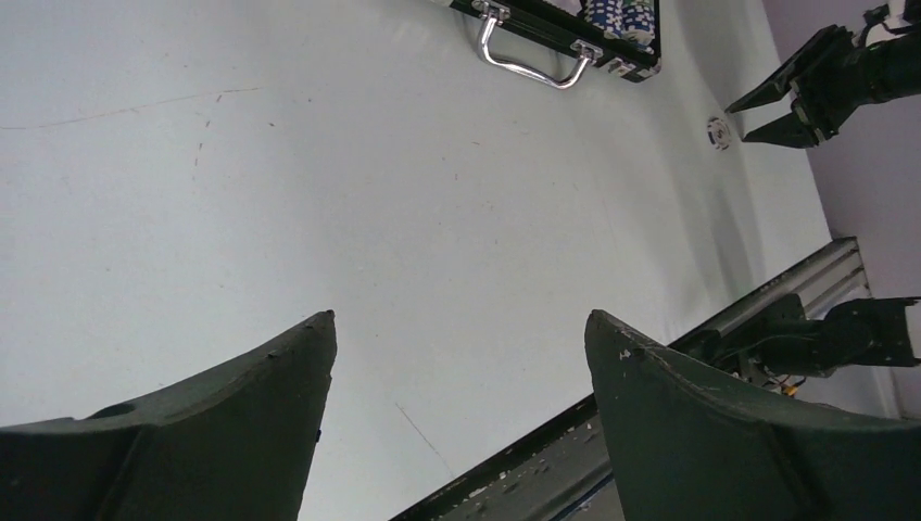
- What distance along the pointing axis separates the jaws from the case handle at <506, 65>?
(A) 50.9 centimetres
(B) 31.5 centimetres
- B
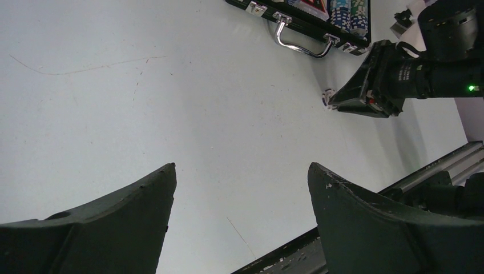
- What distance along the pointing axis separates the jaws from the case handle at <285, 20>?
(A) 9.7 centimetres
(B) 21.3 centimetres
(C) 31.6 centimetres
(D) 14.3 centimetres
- C
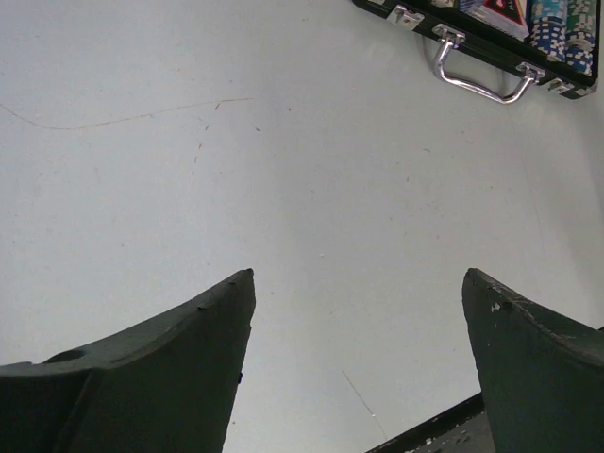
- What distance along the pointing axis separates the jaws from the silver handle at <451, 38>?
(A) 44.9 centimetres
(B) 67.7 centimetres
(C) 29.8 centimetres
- C
